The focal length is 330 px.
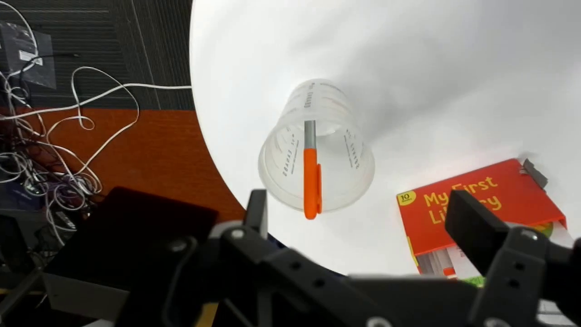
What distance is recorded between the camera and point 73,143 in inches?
49.99

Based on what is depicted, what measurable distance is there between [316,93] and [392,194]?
0.184 meters

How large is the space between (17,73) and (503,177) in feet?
4.736

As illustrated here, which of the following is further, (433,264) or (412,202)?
(412,202)

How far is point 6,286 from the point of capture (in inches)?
67.93

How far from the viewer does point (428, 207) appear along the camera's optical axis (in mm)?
377

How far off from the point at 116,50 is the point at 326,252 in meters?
0.959

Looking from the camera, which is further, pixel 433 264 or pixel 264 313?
pixel 433 264

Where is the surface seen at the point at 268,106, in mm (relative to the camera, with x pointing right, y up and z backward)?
(-27, 63, -367)

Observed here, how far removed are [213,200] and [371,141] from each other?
1.097 m

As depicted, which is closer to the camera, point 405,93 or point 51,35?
point 405,93

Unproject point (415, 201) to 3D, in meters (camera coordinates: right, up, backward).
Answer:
(0.144, -0.044, -0.394)

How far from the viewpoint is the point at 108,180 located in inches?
53.38

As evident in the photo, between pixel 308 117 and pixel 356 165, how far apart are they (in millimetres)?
81

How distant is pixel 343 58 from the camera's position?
13.05 inches

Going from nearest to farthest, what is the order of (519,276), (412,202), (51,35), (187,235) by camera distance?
(519,276)
(412,202)
(51,35)
(187,235)

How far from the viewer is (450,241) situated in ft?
1.071

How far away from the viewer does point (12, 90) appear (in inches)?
46.41

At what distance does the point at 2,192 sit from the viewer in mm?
1426

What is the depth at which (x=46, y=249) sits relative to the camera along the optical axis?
160.1cm

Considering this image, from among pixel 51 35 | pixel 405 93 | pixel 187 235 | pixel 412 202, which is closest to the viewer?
pixel 405 93

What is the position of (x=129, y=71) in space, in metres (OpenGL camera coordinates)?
(-0.535, 0.300, -1.085)

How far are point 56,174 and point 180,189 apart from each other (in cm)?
51.0
